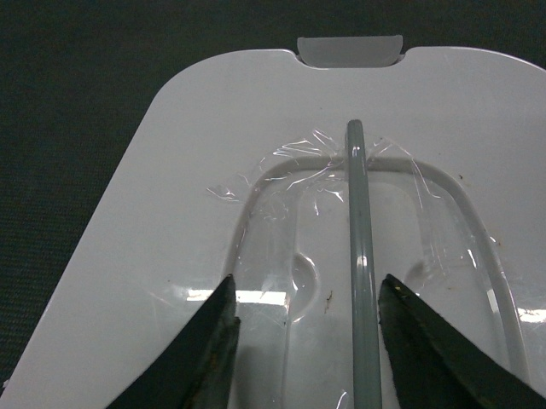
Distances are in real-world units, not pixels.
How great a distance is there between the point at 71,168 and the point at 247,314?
0.440ft

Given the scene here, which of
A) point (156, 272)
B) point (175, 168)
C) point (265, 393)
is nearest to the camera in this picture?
point (265, 393)

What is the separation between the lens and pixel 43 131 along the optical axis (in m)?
0.202

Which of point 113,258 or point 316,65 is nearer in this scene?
point 113,258

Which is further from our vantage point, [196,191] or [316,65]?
[316,65]

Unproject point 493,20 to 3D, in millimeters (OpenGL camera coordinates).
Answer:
(154, 137, -242)

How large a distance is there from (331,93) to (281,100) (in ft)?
0.086

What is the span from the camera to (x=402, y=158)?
147 mm

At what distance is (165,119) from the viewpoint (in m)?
0.176

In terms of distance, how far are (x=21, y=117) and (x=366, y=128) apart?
0.210m

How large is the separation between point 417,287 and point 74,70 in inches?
10.41

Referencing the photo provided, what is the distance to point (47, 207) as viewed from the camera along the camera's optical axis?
0.543ft

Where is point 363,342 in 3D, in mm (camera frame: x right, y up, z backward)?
(24, -38, -97)

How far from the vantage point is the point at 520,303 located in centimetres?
10.7

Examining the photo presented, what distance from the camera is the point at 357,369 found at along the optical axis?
0.095 metres

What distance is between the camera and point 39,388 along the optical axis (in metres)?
0.108

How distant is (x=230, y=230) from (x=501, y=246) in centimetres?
9.9

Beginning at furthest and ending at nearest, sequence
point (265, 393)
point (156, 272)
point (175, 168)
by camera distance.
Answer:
point (175, 168) > point (156, 272) > point (265, 393)

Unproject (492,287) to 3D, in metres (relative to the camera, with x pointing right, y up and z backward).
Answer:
(0.071, -0.026, -0.112)

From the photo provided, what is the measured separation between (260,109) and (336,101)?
3.9 centimetres

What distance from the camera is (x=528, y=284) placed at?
0.112 m

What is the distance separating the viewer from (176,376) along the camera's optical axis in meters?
0.063

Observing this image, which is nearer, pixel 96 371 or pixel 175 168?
pixel 96 371
